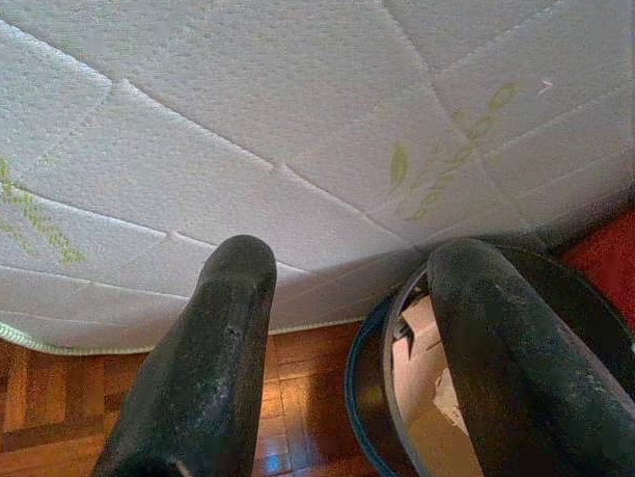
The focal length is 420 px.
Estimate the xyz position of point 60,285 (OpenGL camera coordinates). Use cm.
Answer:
(-22.6, -4.1, -37.4)

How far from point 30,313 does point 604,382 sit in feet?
1.610

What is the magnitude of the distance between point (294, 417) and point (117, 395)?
25.4 cm

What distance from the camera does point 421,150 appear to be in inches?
11.05

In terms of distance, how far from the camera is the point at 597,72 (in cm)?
24.2

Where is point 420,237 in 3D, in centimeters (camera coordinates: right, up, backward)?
(10.4, 0.1, -42.4)

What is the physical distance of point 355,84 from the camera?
215 millimetres

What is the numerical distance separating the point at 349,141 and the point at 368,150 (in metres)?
0.018

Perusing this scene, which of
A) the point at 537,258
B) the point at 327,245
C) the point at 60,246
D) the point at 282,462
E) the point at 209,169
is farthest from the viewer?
the point at 282,462

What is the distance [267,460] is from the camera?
1.956 ft

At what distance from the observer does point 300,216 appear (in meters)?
0.336

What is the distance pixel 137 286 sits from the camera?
1.323 feet

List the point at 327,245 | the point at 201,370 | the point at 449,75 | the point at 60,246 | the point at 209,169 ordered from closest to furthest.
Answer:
1. the point at 201,370
2. the point at 449,75
3. the point at 209,169
4. the point at 60,246
5. the point at 327,245

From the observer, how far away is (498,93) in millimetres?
241

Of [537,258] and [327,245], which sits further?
[537,258]

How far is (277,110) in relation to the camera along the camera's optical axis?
22.1 cm

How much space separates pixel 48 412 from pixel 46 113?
0.542 m

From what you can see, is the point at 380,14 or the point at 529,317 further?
the point at 380,14

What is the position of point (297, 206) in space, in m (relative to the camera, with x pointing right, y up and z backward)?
(-0.015, 0.024, -0.319)

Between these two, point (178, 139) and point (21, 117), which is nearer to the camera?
point (21, 117)

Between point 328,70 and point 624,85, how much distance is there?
0.194 meters

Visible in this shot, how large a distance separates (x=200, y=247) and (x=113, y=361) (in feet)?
1.258

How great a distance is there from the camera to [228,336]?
0.065 m
